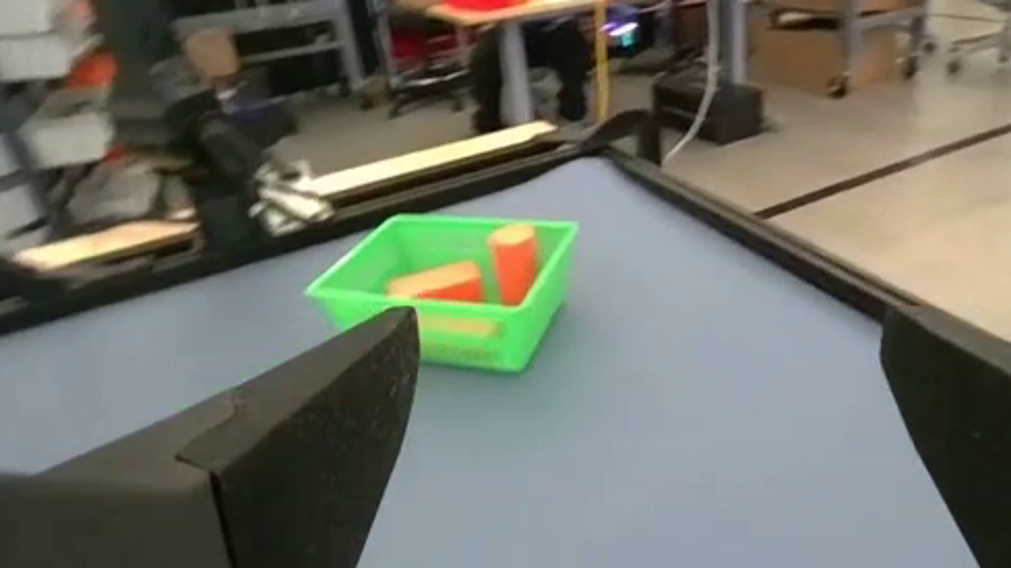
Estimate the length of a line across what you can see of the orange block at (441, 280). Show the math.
Actual size ≈ 6.3 cm
Edges: (391, 280), (480, 280)
Size in pixels = 480 - 391 = 89 px
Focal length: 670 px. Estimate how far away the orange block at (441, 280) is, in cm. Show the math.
Distance = focal length × actual size / size in pixels = 670 × 6.3 / 89 = 47.4 cm
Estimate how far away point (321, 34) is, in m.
3.96
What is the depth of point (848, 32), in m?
3.40
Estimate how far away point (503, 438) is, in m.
0.36
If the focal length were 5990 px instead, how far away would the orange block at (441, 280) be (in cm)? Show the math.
Distance = focal length × actual size / size in pixels = 5990 × 6.3 / 89 = 424.0 cm
